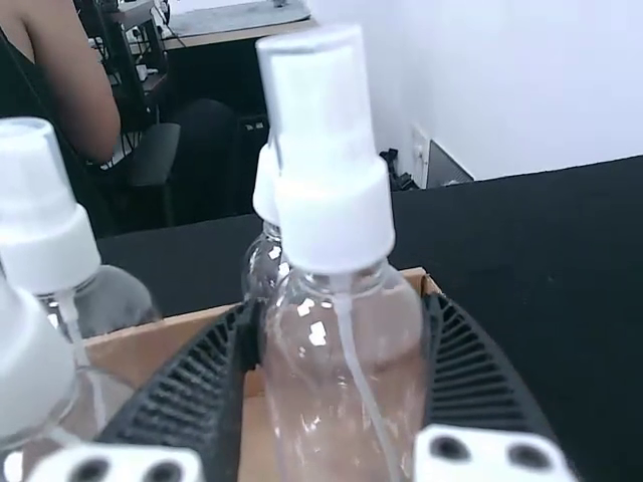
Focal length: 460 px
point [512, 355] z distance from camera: 21.6 cm
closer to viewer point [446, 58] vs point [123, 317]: point [123, 317]
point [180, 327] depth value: 19.1 cm
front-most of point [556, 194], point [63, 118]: point [556, 194]
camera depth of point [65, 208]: 11.2 cm
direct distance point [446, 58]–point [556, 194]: 93.2 cm
